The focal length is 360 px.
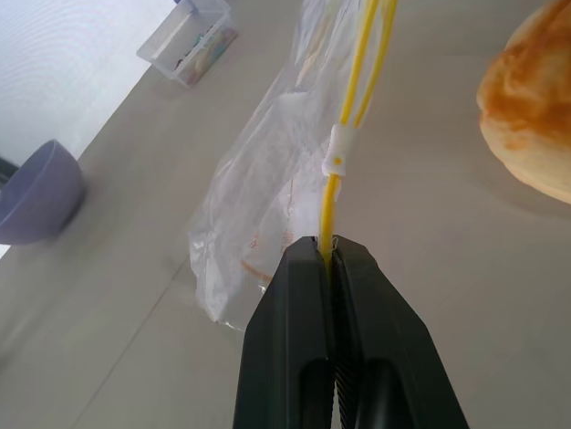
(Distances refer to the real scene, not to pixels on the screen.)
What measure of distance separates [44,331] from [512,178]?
39.2 centimetres

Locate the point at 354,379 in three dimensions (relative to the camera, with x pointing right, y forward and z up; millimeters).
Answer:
(12, 63, -29)

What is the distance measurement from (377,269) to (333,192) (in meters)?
0.023

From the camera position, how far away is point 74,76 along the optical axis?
73.6 cm

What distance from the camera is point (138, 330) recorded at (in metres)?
0.244

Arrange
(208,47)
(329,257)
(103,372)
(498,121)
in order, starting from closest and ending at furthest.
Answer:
1. (329,257)
2. (498,121)
3. (103,372)
4. (208,47)

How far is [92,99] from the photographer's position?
2.510 ft

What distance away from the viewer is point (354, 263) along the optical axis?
0.078 meters

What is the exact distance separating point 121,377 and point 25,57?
0.724 metres

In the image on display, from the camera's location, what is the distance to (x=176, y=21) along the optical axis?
0.479 metres

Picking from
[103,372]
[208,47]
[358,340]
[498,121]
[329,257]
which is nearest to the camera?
[358,340]

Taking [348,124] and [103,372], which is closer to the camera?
[348,124]

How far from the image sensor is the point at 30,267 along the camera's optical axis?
455mm

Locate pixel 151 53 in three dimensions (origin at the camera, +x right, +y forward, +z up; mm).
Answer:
(-179, 485, 216)

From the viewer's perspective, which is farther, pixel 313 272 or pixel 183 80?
pixel 183 80

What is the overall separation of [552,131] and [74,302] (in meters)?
0.368

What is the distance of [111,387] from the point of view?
0.757 feet

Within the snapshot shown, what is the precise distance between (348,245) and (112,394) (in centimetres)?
21.5

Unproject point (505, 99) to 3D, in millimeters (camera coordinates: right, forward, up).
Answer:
(78, 127, 41)

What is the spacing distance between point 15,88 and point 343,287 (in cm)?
85.8

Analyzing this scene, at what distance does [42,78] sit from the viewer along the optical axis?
0.712m

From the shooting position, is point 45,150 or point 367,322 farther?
point 45,150

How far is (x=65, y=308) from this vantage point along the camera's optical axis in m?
0.335
